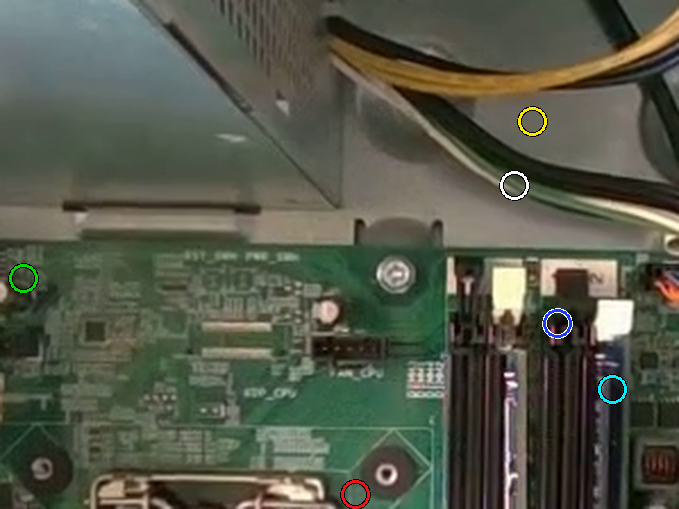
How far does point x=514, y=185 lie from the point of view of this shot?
Roughly 18.9 cm.
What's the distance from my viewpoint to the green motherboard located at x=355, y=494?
Roughly 19.3 cm.
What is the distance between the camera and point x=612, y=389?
Roughly 17.5 cm.
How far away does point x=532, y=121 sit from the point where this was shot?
Roughly 20.6 cm.
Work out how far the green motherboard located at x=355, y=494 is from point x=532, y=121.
Roughly 9.3 cm.
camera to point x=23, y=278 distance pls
Roughly 20.6 cm.
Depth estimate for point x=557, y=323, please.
Roughly 17.9 cm.
